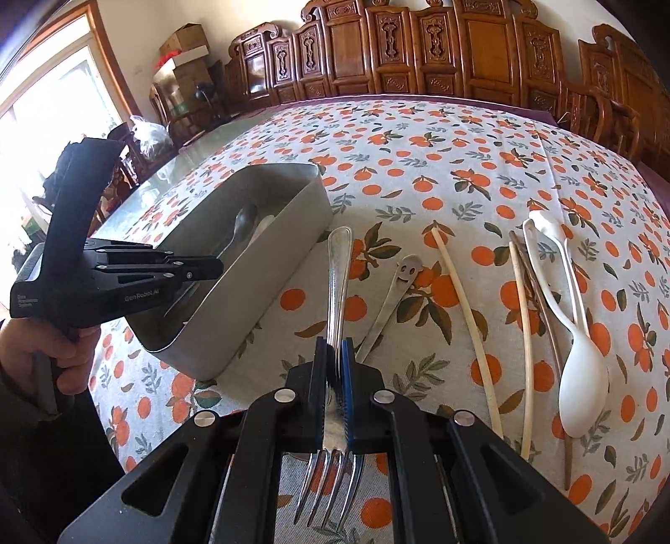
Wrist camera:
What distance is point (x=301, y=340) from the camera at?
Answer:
About 17.7 centimetres from the camera.
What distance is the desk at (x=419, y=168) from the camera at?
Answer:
About 27.9 centimetres from the camera.
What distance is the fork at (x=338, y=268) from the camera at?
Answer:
About 16.1 centimetres from the camera.
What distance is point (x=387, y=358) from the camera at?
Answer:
About 15.4 centimetres from the camera.
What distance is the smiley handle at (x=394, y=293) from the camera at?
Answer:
About 18.2 centimetres from the camera.
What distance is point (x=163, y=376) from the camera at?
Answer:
About 18.1 centimetres from the camera.
